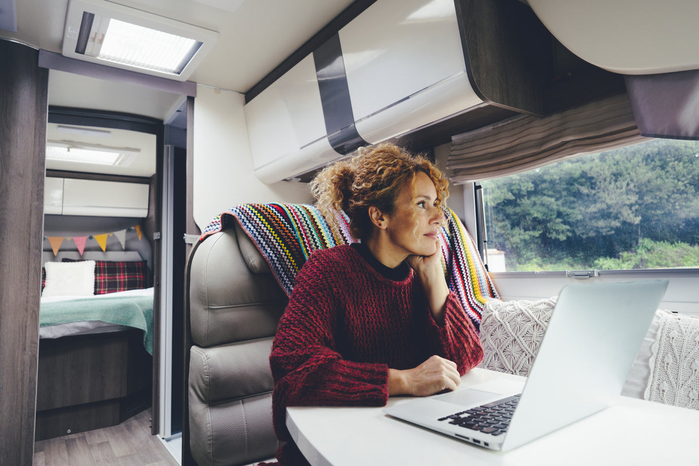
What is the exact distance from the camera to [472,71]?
1.35m

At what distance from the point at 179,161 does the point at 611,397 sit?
2888 millimetres

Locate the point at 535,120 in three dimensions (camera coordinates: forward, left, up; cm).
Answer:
(174, -79, 47)

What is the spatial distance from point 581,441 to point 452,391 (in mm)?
298

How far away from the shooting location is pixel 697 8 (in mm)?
1055

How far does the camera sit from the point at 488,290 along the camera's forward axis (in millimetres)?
1959

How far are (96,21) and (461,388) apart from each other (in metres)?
2.03

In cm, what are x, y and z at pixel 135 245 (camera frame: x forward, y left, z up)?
(425, 220, -13)

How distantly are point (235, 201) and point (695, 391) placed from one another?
2.27 metres

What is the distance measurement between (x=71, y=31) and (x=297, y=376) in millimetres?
1923

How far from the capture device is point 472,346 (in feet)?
3.69

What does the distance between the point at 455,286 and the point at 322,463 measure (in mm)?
1396

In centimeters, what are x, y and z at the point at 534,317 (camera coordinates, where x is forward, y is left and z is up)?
(157, -70, -32)

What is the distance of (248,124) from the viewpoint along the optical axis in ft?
8.63

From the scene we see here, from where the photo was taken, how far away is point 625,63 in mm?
1239

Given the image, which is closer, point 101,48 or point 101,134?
point 101,48

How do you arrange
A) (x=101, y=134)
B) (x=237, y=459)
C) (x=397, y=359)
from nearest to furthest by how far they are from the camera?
(x=397, y=359) < (x=237, y=459) < (x=101, y=134)

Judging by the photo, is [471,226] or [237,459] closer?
[237,459]

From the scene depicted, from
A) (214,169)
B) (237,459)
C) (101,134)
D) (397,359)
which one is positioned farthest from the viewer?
(101,134)

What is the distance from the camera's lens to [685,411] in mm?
757

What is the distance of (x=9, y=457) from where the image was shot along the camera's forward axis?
1854 millimetres

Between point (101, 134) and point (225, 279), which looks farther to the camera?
point (101, 134)

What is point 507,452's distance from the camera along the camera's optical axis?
57 cm
